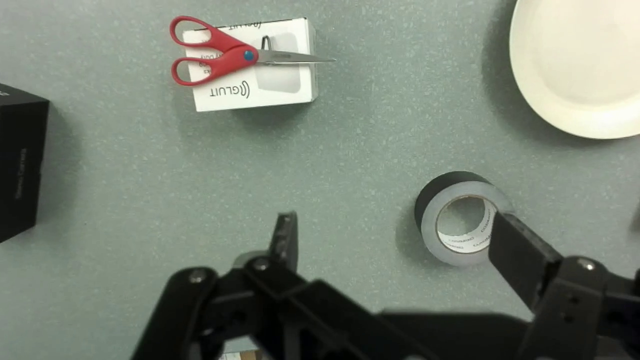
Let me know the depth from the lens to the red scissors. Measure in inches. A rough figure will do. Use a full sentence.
The estimated depth of the red scissors from the camera is 15 in.
